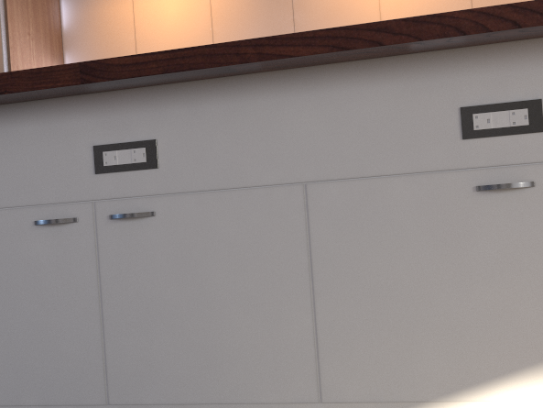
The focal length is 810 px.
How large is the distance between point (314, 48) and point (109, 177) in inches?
23.4

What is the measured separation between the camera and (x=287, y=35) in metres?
1.67

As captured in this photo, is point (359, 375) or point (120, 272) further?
point (120, 272)

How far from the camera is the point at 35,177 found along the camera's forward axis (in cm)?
197

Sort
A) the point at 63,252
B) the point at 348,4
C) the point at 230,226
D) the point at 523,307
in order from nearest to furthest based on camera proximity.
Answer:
the point at 523,307, the point at 230,226, the point at 63,252, the point at 348,4

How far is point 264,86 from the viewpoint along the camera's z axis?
180cm

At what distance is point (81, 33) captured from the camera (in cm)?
492

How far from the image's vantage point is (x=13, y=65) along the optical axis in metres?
4.46

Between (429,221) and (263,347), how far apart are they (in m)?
0.46

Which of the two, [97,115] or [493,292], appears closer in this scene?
[493,292]

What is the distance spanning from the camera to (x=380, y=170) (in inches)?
68.1

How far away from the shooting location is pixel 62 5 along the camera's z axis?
16.3ft

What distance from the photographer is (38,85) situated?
1.83m

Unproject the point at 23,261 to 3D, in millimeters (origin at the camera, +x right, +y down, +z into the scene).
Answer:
(-602, 140, 1984)

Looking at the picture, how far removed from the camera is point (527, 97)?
1640 millimetres

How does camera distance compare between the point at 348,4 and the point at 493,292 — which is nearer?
the point at 493,292

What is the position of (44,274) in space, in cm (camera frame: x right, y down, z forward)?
(-55, 17, 197)

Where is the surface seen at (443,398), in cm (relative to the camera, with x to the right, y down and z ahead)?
(36, 41, 169)

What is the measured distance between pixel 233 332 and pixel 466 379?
1.70 feet

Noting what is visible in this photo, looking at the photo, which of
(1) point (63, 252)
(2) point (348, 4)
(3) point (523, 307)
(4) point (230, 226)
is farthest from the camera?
(2) point (348, 4)

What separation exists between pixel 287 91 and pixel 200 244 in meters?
0.40

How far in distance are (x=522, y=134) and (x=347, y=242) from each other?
0.43 meters

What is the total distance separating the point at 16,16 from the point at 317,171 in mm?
3287
